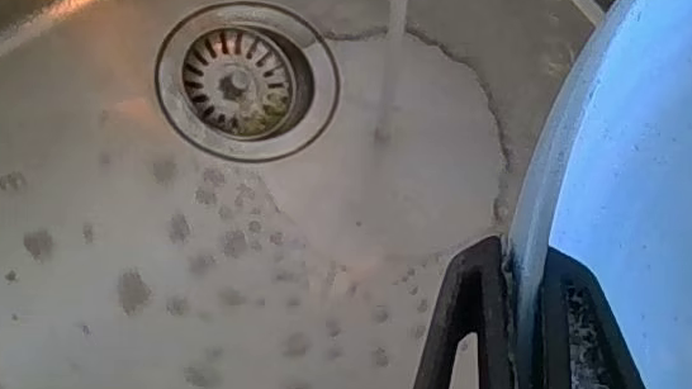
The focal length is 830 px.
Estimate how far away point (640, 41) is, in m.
0.154
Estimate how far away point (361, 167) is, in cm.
57.7
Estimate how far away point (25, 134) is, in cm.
53.3
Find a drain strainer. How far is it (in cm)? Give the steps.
Position in the image: (243, 62)
Edges: (156, 81), (336, 81)
Apparent size = 336 − 156 = 180 px
True size ≈ 12.4 cm
Distance from the camera = focal length × true size ÷ apparent size = 830 × 12.4 ÷ 180 = 57.2 cm
